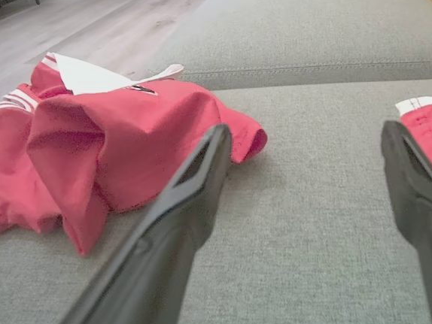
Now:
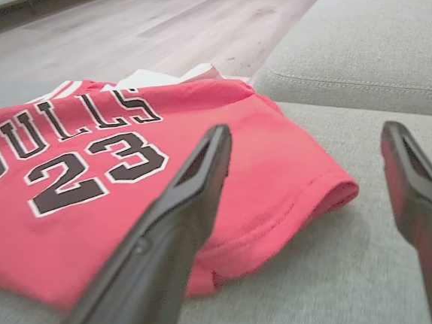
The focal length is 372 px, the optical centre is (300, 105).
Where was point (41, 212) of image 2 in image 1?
moved
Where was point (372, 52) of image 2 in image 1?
[245, 42]
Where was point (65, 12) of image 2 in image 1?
out of view
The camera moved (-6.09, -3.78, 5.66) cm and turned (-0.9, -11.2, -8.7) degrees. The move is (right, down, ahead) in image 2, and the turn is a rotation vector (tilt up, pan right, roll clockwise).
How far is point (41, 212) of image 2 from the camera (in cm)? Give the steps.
In image 1: it moved, so can't triangulate
Depth ≈ 23.9 cm
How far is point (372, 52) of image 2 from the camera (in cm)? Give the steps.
In image 1: (245, 42)
Lens distortion: small
Corrected for the turn = (245, 42) rotated by (0.9, 11.2, 8.7) degrees = (328, 34)
Shift in x = 328 - 372 = -44 px
Pixels from centre = 328 - 300 = 28 px
Depth = (focal length × move right - pixels from centre × move ahead) / shift = (372 × (-6.09) - 28 × 5.66) / (-44) = (-2265.48 - 158.48) / (-44) = -2423.96 / (-44) = 55.1 cm
